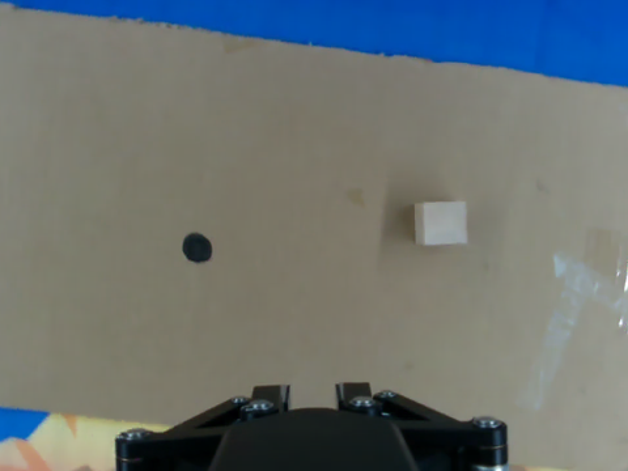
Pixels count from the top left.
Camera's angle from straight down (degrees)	2 deg
